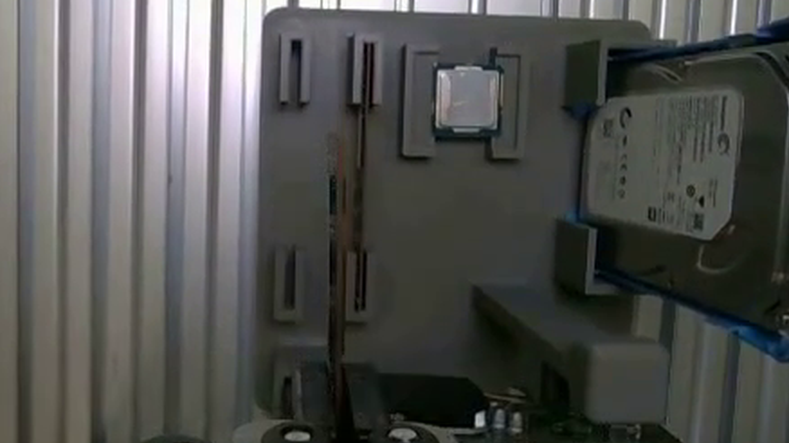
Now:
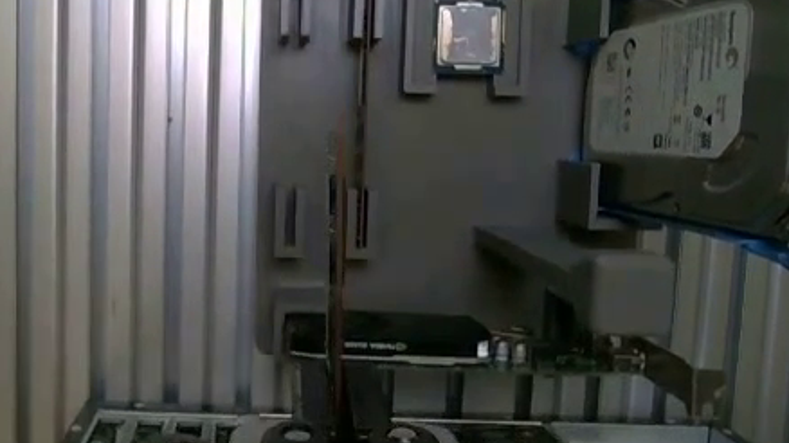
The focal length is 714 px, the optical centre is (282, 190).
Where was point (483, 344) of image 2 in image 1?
[480, 414]
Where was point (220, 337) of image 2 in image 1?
[220, 392]
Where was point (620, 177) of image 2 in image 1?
[617, 241]
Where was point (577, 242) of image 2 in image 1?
[573, 308]
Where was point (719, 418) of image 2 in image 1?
out of view
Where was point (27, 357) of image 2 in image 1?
[29, 412]
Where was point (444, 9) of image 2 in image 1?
[442, 73]
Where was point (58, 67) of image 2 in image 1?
[59, 127]
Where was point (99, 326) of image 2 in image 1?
[101, 382]
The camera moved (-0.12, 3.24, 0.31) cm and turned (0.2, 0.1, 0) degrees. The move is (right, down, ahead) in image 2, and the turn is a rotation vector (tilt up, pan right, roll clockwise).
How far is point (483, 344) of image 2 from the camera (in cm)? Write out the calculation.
In image 1: (480, 414)
Lens distortion: small
Without the rotation = (480, 414) rotated by (-0.2, -0.1, 0) degrees = (479, 417)
Disparity in y = 417 − 344 = 73 px
Pixels from centre = 417 − 190 = 227 px
Depth = (focal length × move down − pixels from centre × move ahead) ÷ disparity = (714 × 3.24 − 227 × 0.31) ÷ 73 = (2313.36 − 70.37) ÷ 73 = 2242.99 ÷ 73 = 30.7 cm
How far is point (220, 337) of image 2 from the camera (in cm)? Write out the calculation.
In image 1: (220, 392)
Lens distortion: small
Without the rotation = (220, 392) rotated by (-0.2, -0.1, 0) degrees = (219, 395)
Disparity in y = 395 − 337 = 58 px
Pixels from centre = 395 − 190 = 205 px
Depth = (focal length × move down − pixels from centre × move ahead) ÷ disparity = (714 × 3.24 − 205 × 0.31) ÷ 58 = (2313.36 − 63.55) ÷ 58 = 2249.81 ÷ 58 = 38.8 cm
